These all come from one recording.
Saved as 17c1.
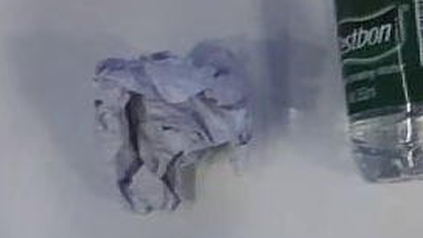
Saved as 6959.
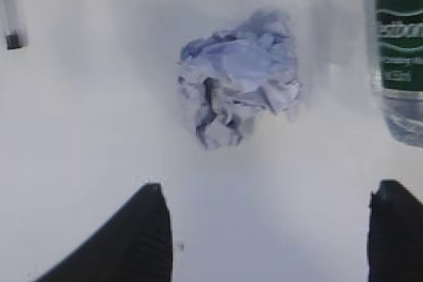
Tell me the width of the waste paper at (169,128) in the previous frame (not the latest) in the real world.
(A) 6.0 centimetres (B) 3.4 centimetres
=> (A) 6.0 centimetres
